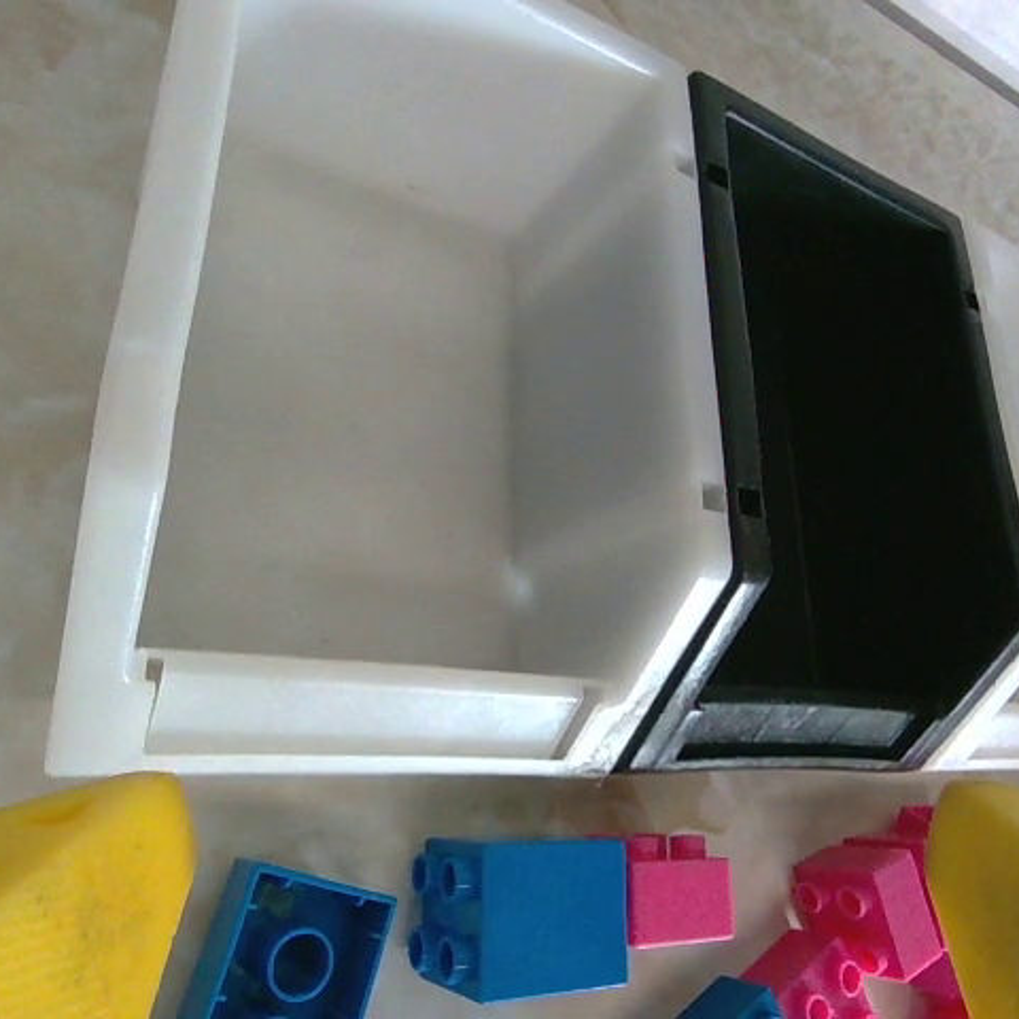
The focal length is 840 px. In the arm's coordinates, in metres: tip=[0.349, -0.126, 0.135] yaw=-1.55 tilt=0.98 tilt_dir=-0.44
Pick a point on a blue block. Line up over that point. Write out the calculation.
Blue block: at (296, 939)
Going straight down, the gripper lands at: (262, 832)
Gap right in the picture ≈ 0.006 m
Gap up in the picture ≈ -0.021 m
Picture right, in the arm's axes = (cos(yaw), sin(yaw)) = (cos(-1.55), sin(-1.55)) = (0.021, -1.000)
Picture up, in the arm's axes = (-sin(yaw), cos(yaw)) = (1.000, 0.021)
Move = gap right × picture right + gap up × picture up = 0.006 × (0.021, -1.000) + (-0.021) × (1.000, 0.021) = (-0.021, -0.006) m
Goal = tip + move = (0.349, -0.126) + (-0.021, -0.006) = (0.328, -0.132) m
Length of the move = √((-0.021)² + (-0.006)²) = 0.022 m
Lined up already (within 0.02 m)? 0.022 ≥ 0.02, so no
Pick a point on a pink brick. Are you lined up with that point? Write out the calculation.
Pink brick: at (856, 892)
Going straight down, the gripper lands at: (262, 832)
Gap right in the picture ≈ 0.165 m
Gap up in the picture ≈ -0.014 m
Picture right, in the arm's axes = (cos(yaw), sin(yaw)) = (cos(-1.55), sin(-1.55)) = (0.021, -1.000)
Picture up, in the arm's axes = (-sin(yaw), cos(yaw)) = (1.000, 0.021)
Move = gap right × picture right + gap up × picture up = 0.165 × (0.021, -1.000) + (-0.014) × (1.000, 0.021) = (-0.011, -0.165) m
Goal = tip + move = (0.349, -0.126) + (-0.011, -0.165) = (0.338, -0.291) m
Length of the move = √((-0.011)² + (-0.165)²) = 0.165 m
Lined up (within 0.02 m)? 0.165 ≥ 0.02, so no
